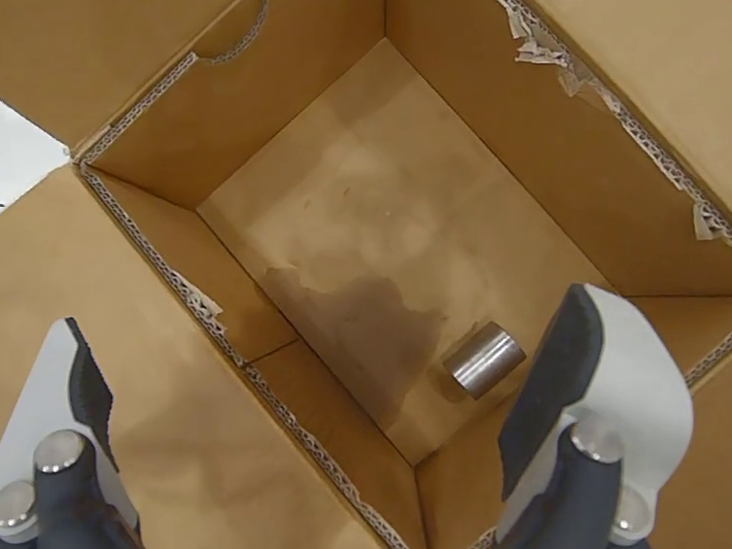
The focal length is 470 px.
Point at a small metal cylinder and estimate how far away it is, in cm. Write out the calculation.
Location: (488, 356)
Opposite edges: (458, 382), (510, 336)
Size in the image = √((510 − 458)² + (382 − 336)²) = 69 px
True size ≈ 5.2 cm
Depth = focal length × true size / size in the image = 470 × 5.2 / 69 = 35.4 cm
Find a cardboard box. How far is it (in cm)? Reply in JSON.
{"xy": [354, 114], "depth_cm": 40.0}
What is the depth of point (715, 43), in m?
0.218
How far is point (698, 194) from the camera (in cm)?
23.0
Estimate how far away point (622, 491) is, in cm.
8.0
